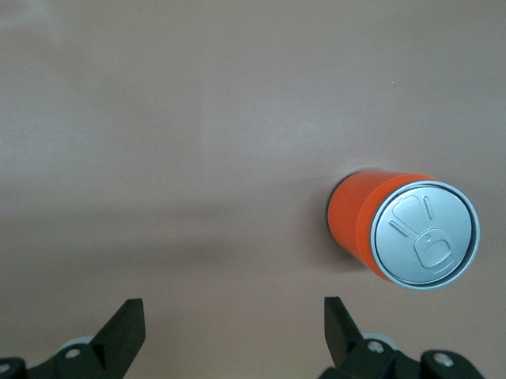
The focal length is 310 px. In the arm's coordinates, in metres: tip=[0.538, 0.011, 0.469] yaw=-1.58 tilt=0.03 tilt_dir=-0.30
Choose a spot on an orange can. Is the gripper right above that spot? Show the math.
Orange can: pixel (403, 231)
Spot straight below the gripper: (245, 200)
Error right in the image ≈ 0.236 m
Error up in the image ≈ -0.029 m
Image right, in the arm's axes = (cos(yaw), sin(yaw)) = (cos(-1.58), sin(-1.58)) = (-0.009, -1.000)
Image up, in the arm's axes = (-sin(yaw), cos(yaw)) = (1.000, -0.009)
Move = error right × image right + error up × image up = 0.236 × (-0.009, -1.000) + (-0.029) × (1.000, -0.009) = (-0.031, -0.236) m
New position = tip + move = (0.538, 0.011) + (-0.031, -0.236) = (0.507, -0.225) m
Length of the move = √((-0.031)² + (-0.236)²) = 0.238 m
Lined up (within 0.02 m)? 0.238 ≥ 0.02, so no
